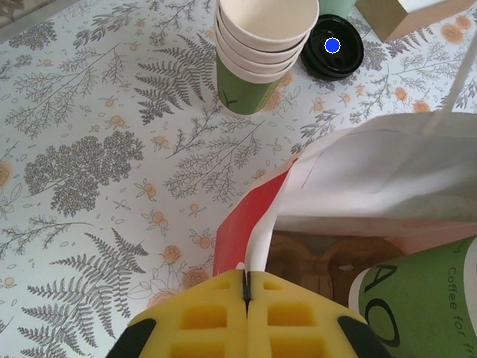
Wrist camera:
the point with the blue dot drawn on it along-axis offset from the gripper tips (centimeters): 39.2
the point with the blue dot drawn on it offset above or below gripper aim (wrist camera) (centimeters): up 6.4
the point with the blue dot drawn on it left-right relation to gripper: right
